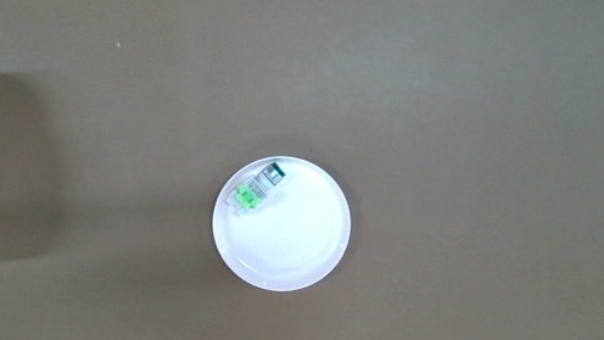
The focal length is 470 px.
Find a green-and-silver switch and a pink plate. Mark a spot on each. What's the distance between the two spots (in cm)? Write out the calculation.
Green-and-silver switch: pixel (255, 189), depth ≈ 61.7 cm
Pink plate: pixel (280, 226), depth ≈ 64.9 cm
Offset across the image ≈ 6.0 cm
Depth offset = 64.9 - 61.7 = 3.2 cm
Total distance = √(offset across the image² + depth offset²) = √(6.0² + 3.2²) = 6.8 cm
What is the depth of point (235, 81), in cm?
62.5
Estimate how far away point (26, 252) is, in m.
0.668
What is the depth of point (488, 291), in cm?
65.8
